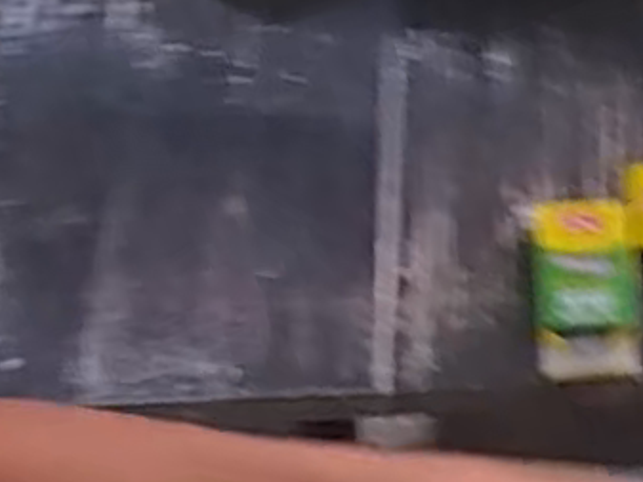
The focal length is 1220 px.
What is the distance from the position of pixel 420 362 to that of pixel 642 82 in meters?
0.34

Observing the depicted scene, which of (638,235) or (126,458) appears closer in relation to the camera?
(126,458)

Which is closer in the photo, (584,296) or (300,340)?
(584,296)

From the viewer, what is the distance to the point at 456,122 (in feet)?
3.83

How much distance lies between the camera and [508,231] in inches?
41.21

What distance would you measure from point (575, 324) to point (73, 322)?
0.43m

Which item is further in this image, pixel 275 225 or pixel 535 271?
pixel 275 225

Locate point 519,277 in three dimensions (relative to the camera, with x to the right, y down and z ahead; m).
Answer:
(0.162, 0.029, 0.989)

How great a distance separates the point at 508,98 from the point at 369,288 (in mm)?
250

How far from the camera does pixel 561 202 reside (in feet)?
3.27

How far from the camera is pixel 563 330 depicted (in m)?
0.94

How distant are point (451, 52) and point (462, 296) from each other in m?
0.34

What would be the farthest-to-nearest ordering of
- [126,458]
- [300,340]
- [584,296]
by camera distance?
[300,340] → [584,296] → [126,458]

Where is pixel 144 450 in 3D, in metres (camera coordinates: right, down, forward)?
(-0.072, 0.086, 0.506)

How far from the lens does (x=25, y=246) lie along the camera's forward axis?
1112mm

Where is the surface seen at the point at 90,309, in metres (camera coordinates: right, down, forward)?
(-0.197, 0.060, 1.082)

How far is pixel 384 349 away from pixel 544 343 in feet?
0.48

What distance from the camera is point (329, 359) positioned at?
1.02 metres

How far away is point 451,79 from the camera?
47.74 inches

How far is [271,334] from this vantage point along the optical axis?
1.05 meters

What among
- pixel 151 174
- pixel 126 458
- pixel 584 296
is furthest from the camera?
pixel 151 174

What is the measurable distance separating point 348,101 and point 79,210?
285 mm

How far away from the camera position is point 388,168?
1.09 meters
